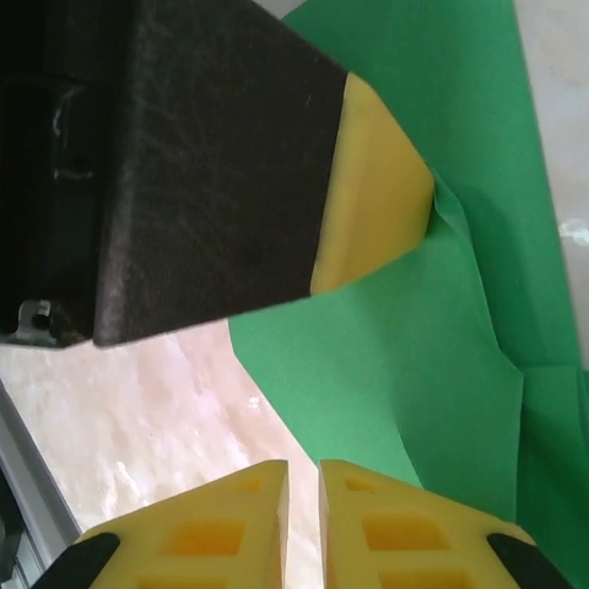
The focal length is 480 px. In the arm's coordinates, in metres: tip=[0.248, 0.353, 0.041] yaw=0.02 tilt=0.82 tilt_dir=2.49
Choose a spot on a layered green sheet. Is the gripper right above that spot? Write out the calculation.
Layered green sheet: pixel (433, 373)
Going straight down, the gripper lands at: (388, 446)
Offset right in the image ≈ 0.012 m
Offset up in the image ≈ 0.019 m
Image right, in the arm's axes = (cos(yaw), sin(yaw)) = (cos(0.02), sin(0.02)) = (1.000, 0.020)
Image up, in the arm's axes = (-sin(yaw), cos(yaw)) = (-0.020, 1.000)
Move = offset right × image right + offset up × image up = 0.012 × (1.000, 0.020) + 0.019 × (-0.020, 1.000) = (0.012, 0.019) m
Goal = tip + move = (0.248, 0.353) + (0.012, 0.019) = (0.260, 0.372) m
Length of the move = √(0.012² + 0.019²) = 0.022 m
Lined up (within 0.02 m)? 0.022 ≥ 0.02, so no
